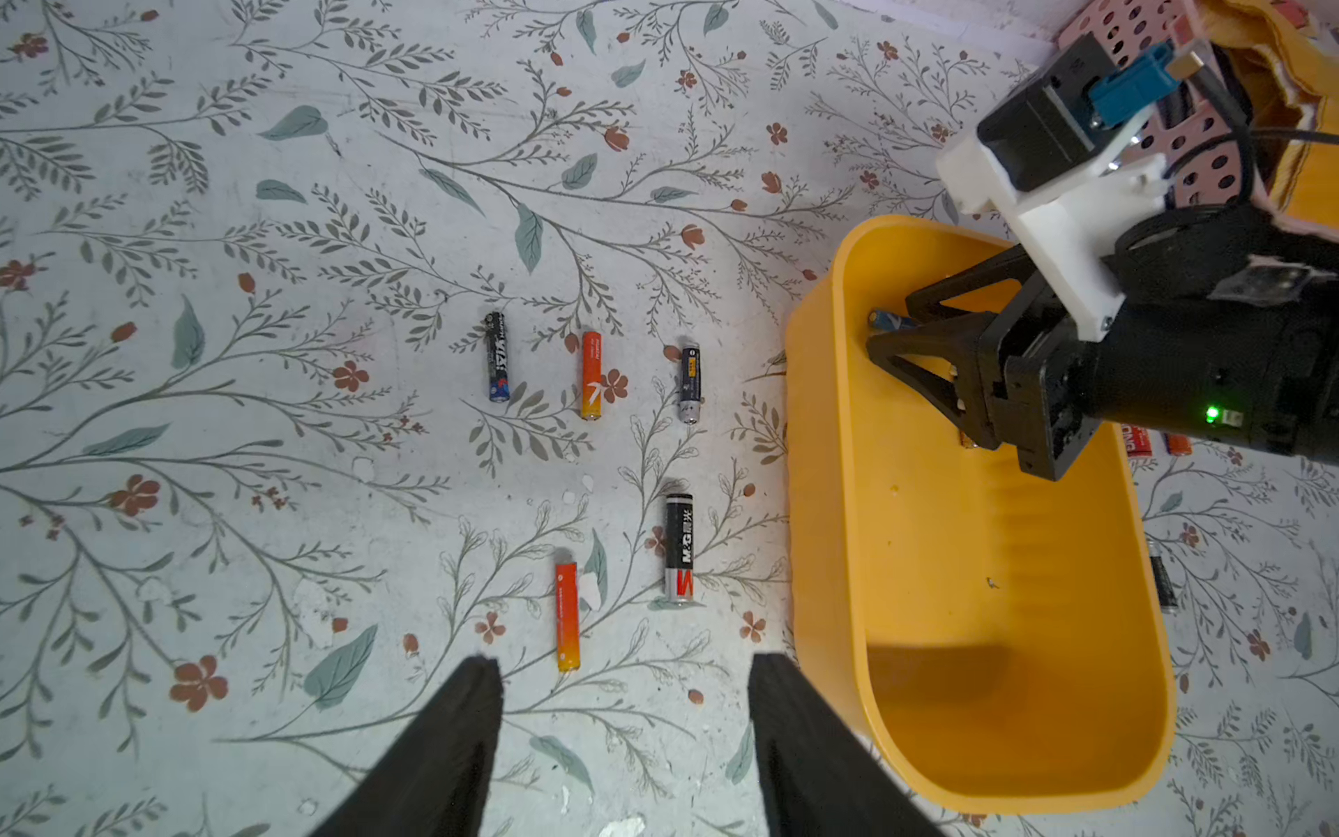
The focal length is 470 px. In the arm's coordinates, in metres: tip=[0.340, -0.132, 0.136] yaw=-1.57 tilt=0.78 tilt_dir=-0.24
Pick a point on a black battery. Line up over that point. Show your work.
Black battery: pixel (681, 501)
Where the gripper would land: (574, 612)
Error right in the image ≈ 0.050 m
Error up in the image ≈ 0.047 m
Image right, in the arm's axes = (cos(yaw), sin(yaw)) = (cos(-1.57), sin(-1.57)) = (0.001, -1.000)
Image up, in the arm's axes = (-sin(yaw), cos(yaw)) = (1.000, 0.001)
Move = error right * image right + error up * image up = 0.050 * (0.001, -1.000) + 0.047 * (1.000, 0.001) = (0.047, -0.050) m
Goal = tip + move = (0.340, -0.132) + (0.047, -0.050) = (0.387, -0.182) m
Length of the move = sqrt(0.047^2 + (-0.050)^2) = 0.069 m
Already lined up (within 0.02 m)? 0.069 >= 0.02, so no
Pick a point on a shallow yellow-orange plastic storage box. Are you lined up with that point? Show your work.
Shallow yellow-orange plastic storage box: pixel (983, 637)
Where the gripper would land: (574, 612)
Error right in the image ≈ 0.228 m
Error up in the image ≈ -0.018 m
Image right, in the arm's axes = (cos(yaw), sin(yaw)) = (cos(-1.57), sin(-1.57)) = (0.001, -1.000)
Image up, in the arm's axes = (-sin(yaw), cos(yaw)) = (1.000, 0.001)
Move = error right * image right + error up * image up = 0.228 * (0.001, -1.000) + (-0.018) * (1.000, 0.001) = (-0.018, -0.228) m
Goal = tip + move = (0.340, -0.132) + (-0.018, -0.228) = (0.322, -0.360) m
Length of the move = sqrt((-0.018)^2 + (-0.228)^2) = 0.229 m
Lined up (within 0.02 m)? 0.229 >= 0.02, so no
